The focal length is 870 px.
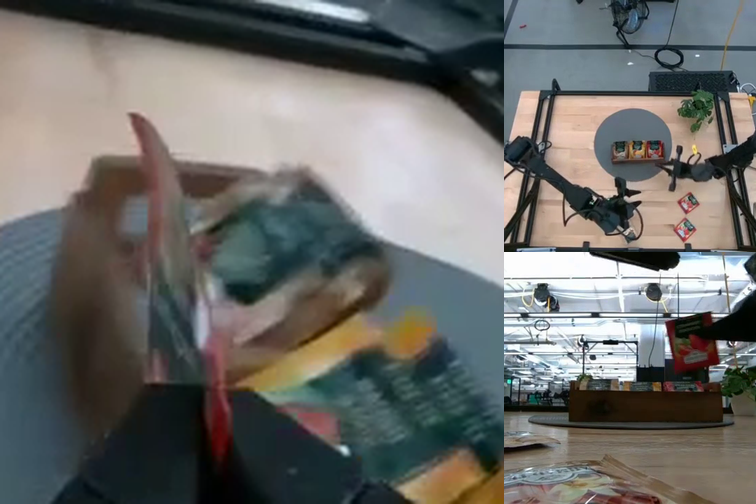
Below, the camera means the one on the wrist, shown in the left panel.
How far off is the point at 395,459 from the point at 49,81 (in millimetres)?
344

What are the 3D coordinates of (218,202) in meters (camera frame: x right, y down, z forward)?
(-0.013, -0.017, 0.311)

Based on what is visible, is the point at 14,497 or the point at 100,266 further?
the point at 100,266

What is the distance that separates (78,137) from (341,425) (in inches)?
10.27

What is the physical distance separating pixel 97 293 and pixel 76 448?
49 mm

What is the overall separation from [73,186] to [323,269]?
17.1cm

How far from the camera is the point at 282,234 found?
294 millimetres

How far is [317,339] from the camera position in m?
0.269

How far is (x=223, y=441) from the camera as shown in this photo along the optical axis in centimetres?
8.9

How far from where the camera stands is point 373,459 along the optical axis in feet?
0.771

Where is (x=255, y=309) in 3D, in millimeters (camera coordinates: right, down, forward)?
(0, 18, 277)

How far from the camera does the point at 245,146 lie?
51.4 centimetres

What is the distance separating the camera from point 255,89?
600mm

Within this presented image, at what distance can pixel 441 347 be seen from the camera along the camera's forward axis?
0.845 feet

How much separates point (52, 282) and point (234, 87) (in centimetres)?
30.9

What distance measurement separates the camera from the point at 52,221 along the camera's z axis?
1.230 ft

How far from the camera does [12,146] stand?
42.3 cm

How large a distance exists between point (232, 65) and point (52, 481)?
0.424m

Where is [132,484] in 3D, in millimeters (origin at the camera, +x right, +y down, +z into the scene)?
(-10, 20, 75)
